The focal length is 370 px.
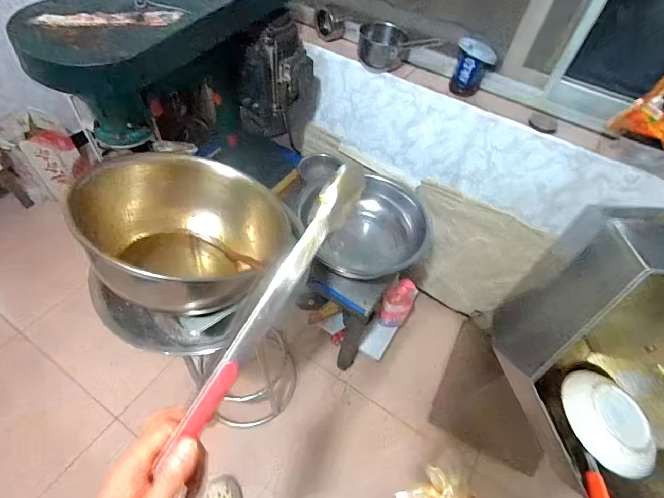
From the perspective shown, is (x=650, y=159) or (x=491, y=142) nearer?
(x=650, y=159)

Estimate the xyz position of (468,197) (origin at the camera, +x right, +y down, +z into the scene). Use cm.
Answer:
(48.9, -18.3, 134.0)

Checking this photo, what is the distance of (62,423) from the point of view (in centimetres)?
135.6

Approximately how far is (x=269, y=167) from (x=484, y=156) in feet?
2.46

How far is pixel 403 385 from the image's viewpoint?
1511 mm

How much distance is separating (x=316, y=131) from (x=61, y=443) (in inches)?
58.61

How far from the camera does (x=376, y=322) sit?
1.51 meters

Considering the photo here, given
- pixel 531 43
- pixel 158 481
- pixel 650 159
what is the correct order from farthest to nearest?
1. pixel 531 43
2. pixel 650 159
3. pixel 158 481

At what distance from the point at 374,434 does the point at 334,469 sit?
0.640 feet

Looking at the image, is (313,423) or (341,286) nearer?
(341,286)

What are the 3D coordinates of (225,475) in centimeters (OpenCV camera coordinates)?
(-35.6, 75.5, 124.6)

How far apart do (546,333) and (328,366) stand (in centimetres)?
89.4

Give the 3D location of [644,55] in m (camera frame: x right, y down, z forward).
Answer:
(0.999, -0.619, 1.198)

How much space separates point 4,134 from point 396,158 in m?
1.83

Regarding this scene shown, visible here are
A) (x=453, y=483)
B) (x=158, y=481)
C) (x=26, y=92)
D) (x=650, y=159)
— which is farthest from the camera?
(x=26, y=92)

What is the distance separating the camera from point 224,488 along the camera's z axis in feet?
3.90

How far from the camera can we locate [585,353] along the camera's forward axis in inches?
34.39

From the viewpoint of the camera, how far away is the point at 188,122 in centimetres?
165.9

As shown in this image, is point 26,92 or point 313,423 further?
point 26,92

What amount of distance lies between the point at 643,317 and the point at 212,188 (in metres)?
0.99

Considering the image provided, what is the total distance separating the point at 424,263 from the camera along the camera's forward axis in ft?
5.24

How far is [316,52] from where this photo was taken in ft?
4.39

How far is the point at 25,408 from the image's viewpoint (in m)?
1.34
